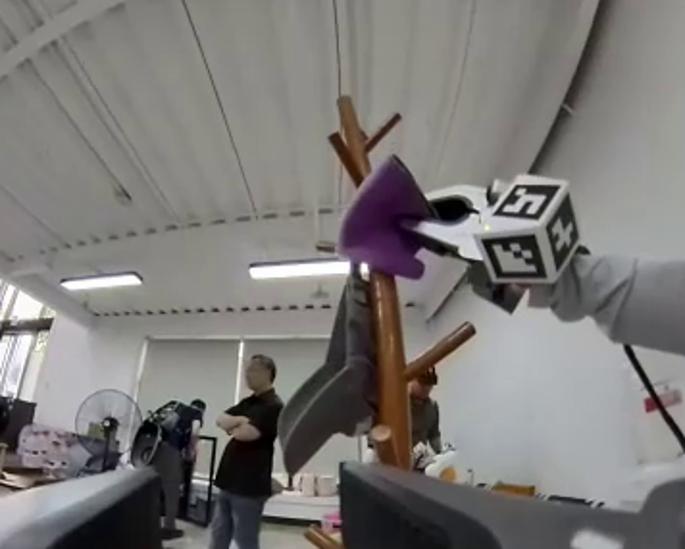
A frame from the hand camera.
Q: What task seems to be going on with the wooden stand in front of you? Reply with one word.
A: Hanging
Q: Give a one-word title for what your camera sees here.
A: Workshop
Q: What is the distance between the surface at (281, 343) and the cloth at (387, 218), measured point to point?
A: 12.5 feet
Q: Please verify whether the lens is less than 20 feet from the surface at (299, 235).
A: yep
Q: i need the depth for the cloth at (387, 218)
A: 1.2 feet
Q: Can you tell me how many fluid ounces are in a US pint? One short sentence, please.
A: A US pint contains 16 US fluid ounces.
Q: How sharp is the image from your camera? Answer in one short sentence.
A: The image is rather soft and low in detail, though the main shapes are still clear.
